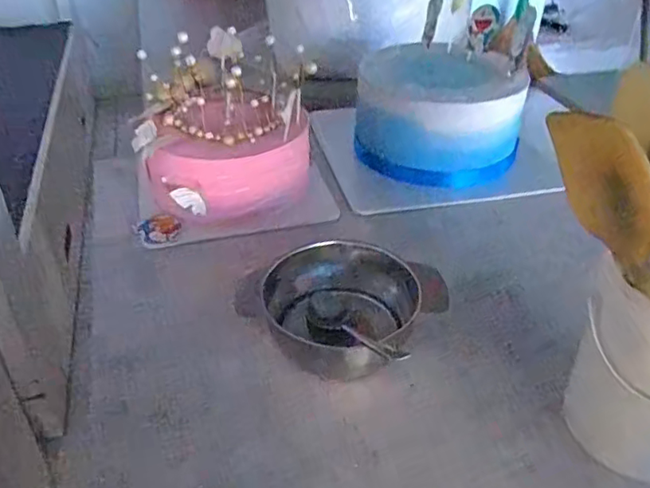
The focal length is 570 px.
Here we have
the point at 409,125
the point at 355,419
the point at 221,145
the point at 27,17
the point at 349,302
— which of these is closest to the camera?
the point at 355,419

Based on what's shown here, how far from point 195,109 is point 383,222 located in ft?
0.77

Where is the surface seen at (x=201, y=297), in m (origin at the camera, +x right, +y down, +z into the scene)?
(-0.140, 0.060, 0.652)

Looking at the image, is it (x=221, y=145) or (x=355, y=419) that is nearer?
(x=355, y=419)

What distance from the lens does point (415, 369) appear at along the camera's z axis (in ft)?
1.45

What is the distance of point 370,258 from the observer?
1.700 ft

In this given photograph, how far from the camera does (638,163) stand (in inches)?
10.92

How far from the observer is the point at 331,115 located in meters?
0.84

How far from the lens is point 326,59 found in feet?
3.24

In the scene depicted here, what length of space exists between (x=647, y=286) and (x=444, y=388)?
173mm

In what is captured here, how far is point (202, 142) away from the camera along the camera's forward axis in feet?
1.90

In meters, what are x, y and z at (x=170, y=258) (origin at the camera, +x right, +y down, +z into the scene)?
(-0.166, 0.016, 0.614)

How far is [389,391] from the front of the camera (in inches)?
16.95

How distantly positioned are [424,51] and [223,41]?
267mm

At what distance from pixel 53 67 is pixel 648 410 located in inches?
69.91

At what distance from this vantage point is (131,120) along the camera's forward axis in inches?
23.83

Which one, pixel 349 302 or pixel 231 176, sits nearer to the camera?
pixel 349 302

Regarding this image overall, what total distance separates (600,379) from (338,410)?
7.25 inches

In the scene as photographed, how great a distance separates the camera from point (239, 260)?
620mm

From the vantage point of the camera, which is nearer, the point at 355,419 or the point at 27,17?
the point at 355,419

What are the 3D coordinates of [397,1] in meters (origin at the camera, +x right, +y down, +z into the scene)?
(0.114, -0.379, 0.901)

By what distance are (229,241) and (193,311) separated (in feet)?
0.36

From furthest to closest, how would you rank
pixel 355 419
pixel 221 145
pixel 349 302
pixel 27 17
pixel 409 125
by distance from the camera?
pixel 27 17, pixel 409 125, pixel 221 145, pixel 349 302, pixel 355 419
